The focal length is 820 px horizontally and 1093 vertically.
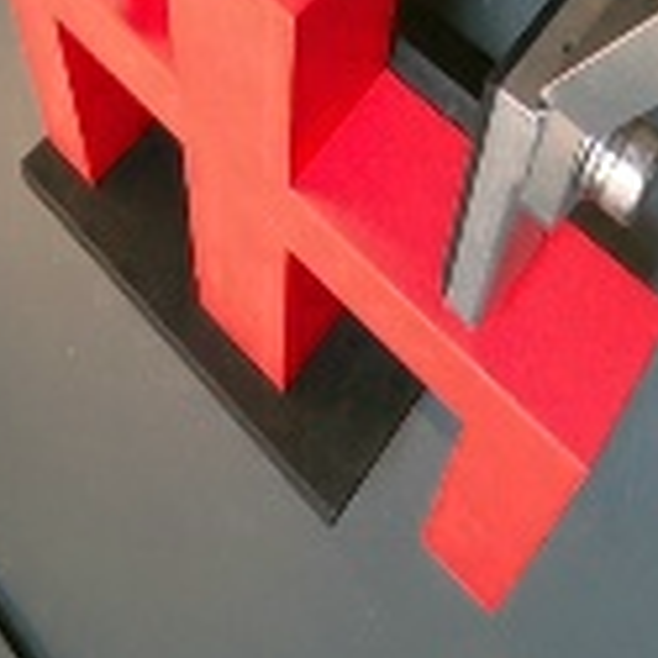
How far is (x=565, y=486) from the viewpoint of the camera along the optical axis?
143 mm

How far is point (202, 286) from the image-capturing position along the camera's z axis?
212 mm

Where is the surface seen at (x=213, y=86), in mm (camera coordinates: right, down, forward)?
(-22, -34, 152)

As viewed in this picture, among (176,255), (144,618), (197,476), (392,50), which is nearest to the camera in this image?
(392,50)

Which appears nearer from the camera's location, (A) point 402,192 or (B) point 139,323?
(A) point 402,192

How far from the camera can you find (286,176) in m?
0.152

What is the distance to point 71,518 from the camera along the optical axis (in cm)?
29.8

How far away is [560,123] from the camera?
0.346 feet

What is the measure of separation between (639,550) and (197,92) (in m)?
0.135

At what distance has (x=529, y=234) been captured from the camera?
0.134m

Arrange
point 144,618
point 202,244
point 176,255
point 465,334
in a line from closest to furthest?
point 465,334 → point 202,244 → point 176,255 → point 144,618

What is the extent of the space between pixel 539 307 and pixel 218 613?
0.534ft

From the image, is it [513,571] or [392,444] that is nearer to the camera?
[513,571]

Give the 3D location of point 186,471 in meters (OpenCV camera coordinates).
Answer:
(-0.047, 0.035, 0.269)

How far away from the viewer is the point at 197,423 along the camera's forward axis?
265 mm

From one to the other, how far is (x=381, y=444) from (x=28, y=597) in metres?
0.178

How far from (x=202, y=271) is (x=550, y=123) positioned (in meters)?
0.117

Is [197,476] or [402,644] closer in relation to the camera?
[402,644]

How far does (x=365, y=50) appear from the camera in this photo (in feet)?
0.499

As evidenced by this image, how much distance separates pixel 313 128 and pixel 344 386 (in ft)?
0.249

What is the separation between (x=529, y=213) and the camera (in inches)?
5.02

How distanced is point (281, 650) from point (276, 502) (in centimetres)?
3.7

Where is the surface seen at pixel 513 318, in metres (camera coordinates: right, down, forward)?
(0.031, -0.002, 0.146)
